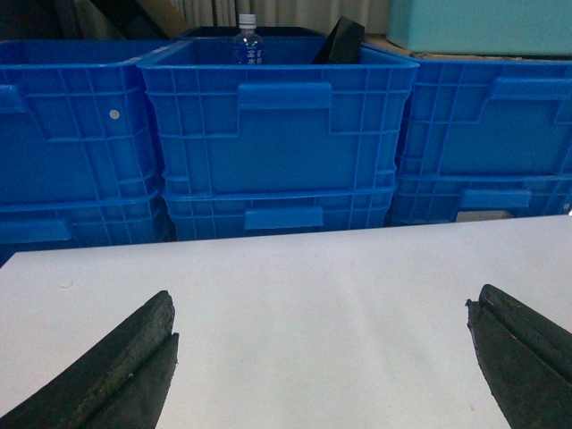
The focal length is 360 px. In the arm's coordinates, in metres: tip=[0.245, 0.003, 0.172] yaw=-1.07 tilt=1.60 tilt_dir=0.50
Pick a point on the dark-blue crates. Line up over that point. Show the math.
Dark-blue crates: at (276, 135)
Spot straight below the gripper: below the image
Gap right in the image ≈ -0.027 m
Gap up in the image ≈ 0.350 m
Image right, in the arm's axes = (cos(yaw), sin(yaw)) = (cos(-1.07), sin(-1.07)) = (0.480, -0.877)
Image up, in the arm's axes = (-sin(yaw), cos(yaw)) = (0.877, 0.480)
Move = gap right * image right + gap up * image up = -0.027 * (0.480, -0.877) + 0.350 * (0.877, 0.480) = (0.294, 0.192) m
Goal = tip + move = (0.245, 0.003) + (0.294, 0.192) = (0.539, 0.195) m
Length of the move = sqrt(0.294^2 + 0.192^2) = 0.351 m
Lined up to begin with (within 0.02 m)? 0.351 >= 0.02, so no
